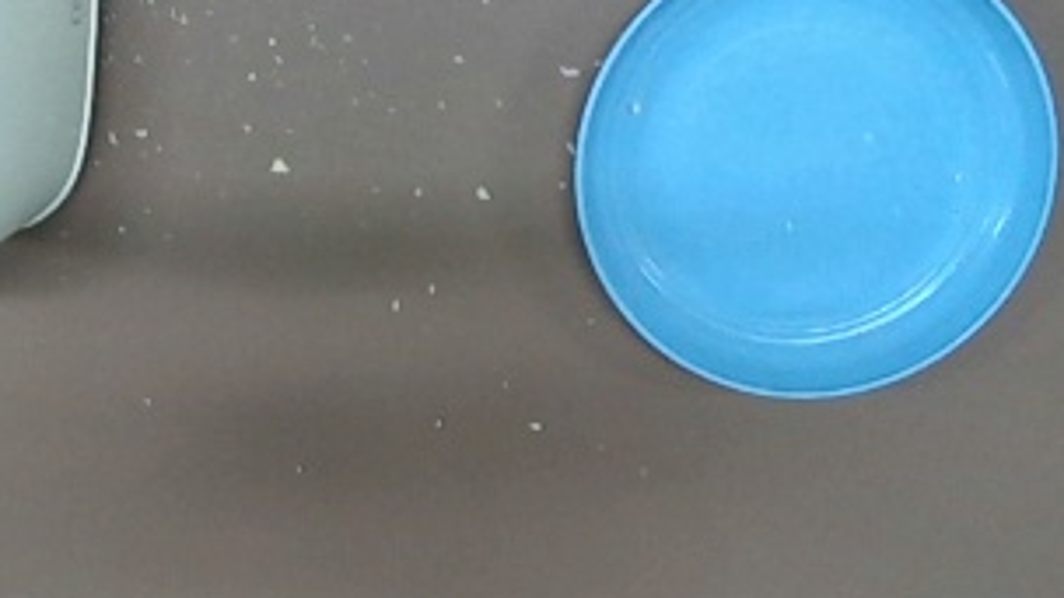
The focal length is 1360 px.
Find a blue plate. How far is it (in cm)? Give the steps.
Position in the image: (820, 120)
Edges: (579, 164), (1055, 164)
Size in the image = 1055 - 579 = 476 px
Actual size ≈ 19.6 cm
Distance = focal length × actual size / size in the image = 1360 × 19.6 / 476 = 56.0 cm
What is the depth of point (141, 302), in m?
0.61
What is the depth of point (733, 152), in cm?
57.6
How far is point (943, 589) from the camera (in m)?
0.62
